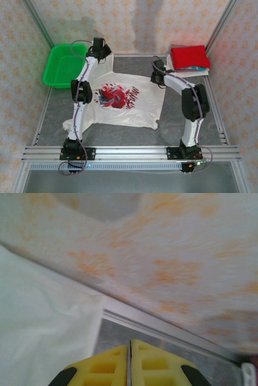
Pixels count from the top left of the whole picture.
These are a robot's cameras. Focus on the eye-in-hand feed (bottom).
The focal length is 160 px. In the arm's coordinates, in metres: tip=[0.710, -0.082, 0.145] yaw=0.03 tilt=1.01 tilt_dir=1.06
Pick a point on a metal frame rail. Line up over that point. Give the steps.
Metal frame rail: pixel (169, 327)
Where the gripper would land: (66, 349)
Gap right in the image: about 0.186 m
Gap up in the image: about 0.037 m
Image right, in the arm's axes = (cos(yaw), sin(yaw)) = (cos(0.03), sin(0.03)) = (1.000, 0.030)
Image up, in the arm's axes = (-sin(yaw), cos(yaw)) = (-0.030, 1.000)
Move = gap right * image right + gap up * image up = 0.186 * (1.000, 0.030) + 0.037 * (-0.030, 1.000) = (0.185, 0.043) m
Goal = tip + move = (0.710, -0.082) + (0.185, 0.043) = (0.895, -0.039) m
Length of the move = sqrt(0.185^2 + 0.043^2) = 0.190 m
Already lined up (within 0.02 m)? 0.190 >= 0.02, so no
